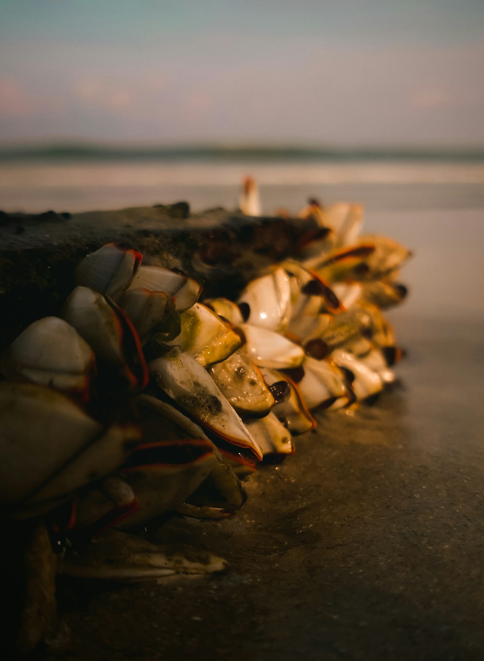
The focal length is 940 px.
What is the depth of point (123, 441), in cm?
19.2
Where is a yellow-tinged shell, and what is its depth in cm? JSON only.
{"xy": [200, 397], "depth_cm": 23.3}
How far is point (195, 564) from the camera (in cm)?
21.4
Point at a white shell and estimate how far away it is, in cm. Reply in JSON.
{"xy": [137, 560], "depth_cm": 20.9}
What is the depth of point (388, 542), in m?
0.23
